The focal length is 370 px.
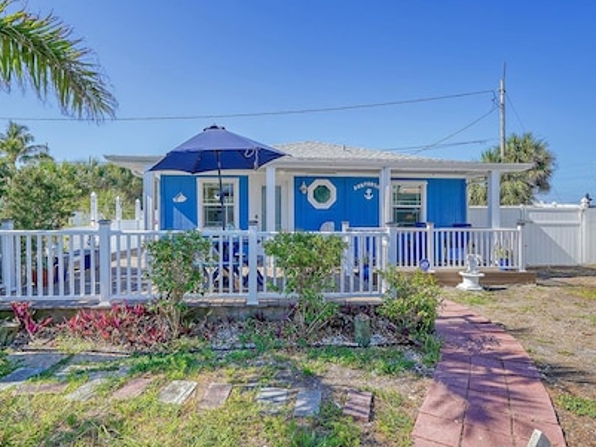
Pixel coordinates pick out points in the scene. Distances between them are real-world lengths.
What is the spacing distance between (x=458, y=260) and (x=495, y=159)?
13223 millimetres

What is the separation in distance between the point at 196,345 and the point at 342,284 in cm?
195

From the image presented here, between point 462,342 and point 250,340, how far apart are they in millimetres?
2490

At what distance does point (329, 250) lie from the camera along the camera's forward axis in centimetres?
426

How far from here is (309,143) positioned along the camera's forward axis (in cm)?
1160

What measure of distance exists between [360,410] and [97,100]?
4.92 metres

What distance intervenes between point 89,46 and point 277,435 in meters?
4.90

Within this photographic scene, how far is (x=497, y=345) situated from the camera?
4.15 metres

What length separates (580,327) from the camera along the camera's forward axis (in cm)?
486

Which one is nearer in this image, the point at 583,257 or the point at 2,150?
the point at 583,257

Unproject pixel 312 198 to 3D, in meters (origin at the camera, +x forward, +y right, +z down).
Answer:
(9.75, 0.44, -0.67)

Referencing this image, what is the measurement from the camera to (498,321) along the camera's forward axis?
5140mm

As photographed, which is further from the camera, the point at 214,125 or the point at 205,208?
the point at 205,208

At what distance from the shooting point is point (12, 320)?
4680 millimetres

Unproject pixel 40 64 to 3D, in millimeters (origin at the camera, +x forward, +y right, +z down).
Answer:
(4393, -2978, -1856)

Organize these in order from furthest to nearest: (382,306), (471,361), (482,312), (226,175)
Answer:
1. (226,175)
2. (482,312)
3. (382,306)
4. (471,361)

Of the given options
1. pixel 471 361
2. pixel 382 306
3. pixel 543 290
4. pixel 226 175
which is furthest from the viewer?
pixel 226 175

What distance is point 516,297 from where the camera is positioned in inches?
261

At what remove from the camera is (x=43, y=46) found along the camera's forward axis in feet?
14.2

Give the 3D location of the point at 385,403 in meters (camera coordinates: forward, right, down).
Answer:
(2.86, 0.70, 1.41)

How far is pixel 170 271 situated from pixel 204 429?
2115 mm

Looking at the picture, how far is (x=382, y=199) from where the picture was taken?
29.1 feet

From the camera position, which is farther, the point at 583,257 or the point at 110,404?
the point at 583,257
